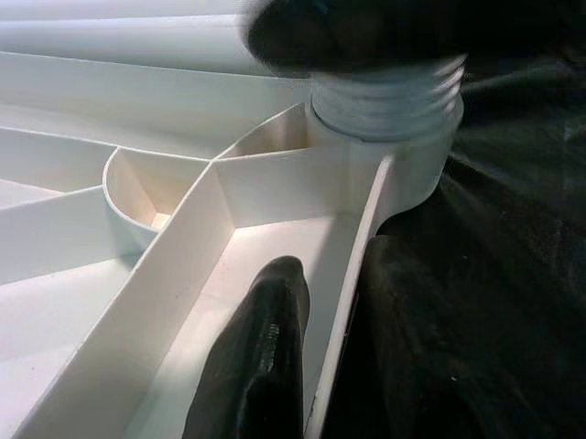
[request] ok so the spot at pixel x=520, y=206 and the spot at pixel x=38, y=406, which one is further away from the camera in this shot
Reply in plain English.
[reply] The spot at pixel x=520, y=206.
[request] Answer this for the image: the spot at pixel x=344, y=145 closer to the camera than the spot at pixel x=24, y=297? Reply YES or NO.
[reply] YES
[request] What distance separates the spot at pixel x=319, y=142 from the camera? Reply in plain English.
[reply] It's 5.2 inches away.
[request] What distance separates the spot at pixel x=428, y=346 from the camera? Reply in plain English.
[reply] About 2.4 inches from the camera.
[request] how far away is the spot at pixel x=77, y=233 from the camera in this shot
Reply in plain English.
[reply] Estimated at 5.7 inches.
